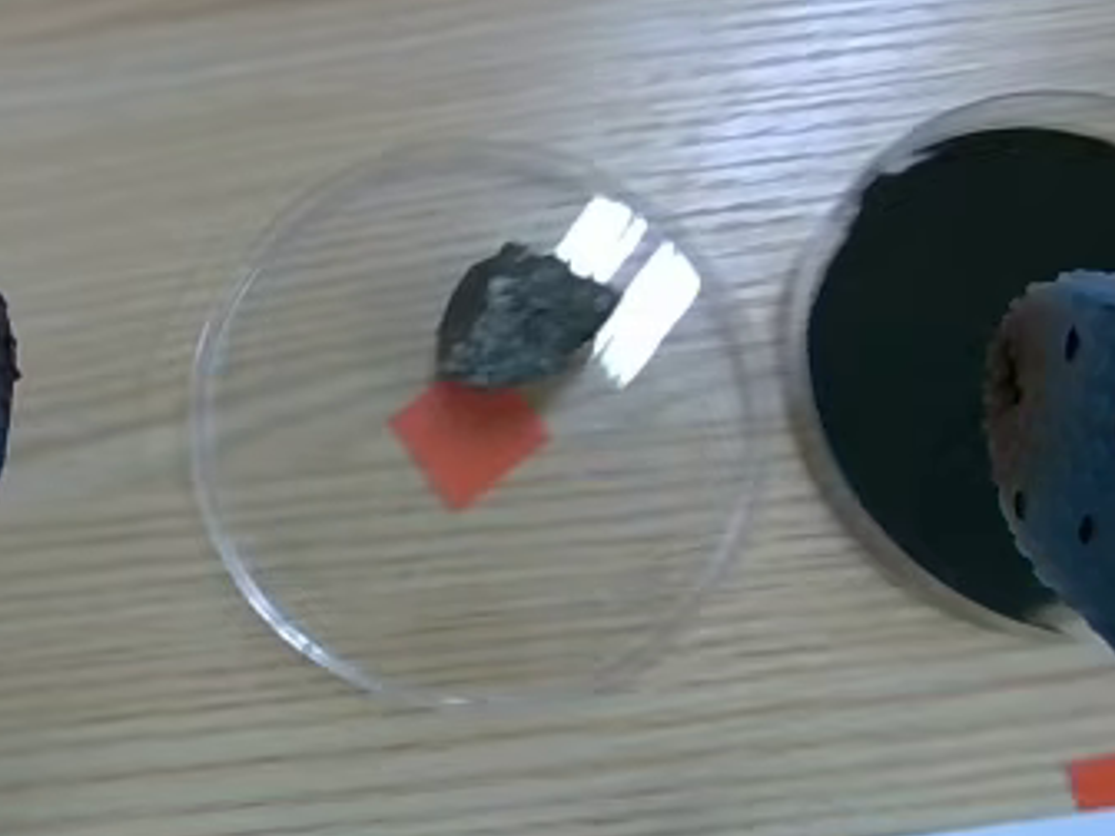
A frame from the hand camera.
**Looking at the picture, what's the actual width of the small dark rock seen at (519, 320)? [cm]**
About 2 centimeters.

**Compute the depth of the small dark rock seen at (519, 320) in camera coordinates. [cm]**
I'd say 20 centimeters.

